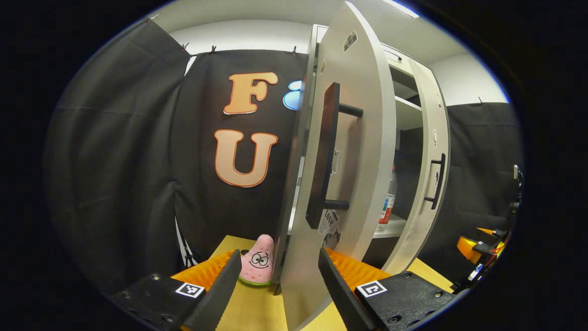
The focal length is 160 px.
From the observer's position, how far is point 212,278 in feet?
0.239

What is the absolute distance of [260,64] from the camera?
769mm

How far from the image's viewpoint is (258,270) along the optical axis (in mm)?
422

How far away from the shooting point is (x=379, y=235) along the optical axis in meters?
0.391

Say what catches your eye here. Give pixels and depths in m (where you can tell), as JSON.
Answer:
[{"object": "clear bottle", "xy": [389, 199]}, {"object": "wooden table", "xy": [257, 318]}, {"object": "pink star plush", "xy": [260, 260], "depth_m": 0.443}]

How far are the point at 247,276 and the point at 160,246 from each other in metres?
0.555

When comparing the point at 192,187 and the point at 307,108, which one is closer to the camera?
the point at 307,108

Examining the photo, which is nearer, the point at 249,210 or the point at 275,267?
the point at 275,267

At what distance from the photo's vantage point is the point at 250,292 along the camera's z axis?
370 millimetres

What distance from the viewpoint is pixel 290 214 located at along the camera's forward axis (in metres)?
0.366

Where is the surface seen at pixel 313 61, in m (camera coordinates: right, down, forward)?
(0.062, -0.326, 0.359)

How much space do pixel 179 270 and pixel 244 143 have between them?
0.989 meters

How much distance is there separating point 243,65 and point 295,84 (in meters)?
0.350

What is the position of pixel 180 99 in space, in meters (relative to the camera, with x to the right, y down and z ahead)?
(-0.613, -0.431, 0.656)

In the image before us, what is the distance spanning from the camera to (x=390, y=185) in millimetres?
401

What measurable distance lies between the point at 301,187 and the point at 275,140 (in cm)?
44.7

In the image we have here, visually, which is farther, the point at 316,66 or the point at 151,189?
the point at 151,189

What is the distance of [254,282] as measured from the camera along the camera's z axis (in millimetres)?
403
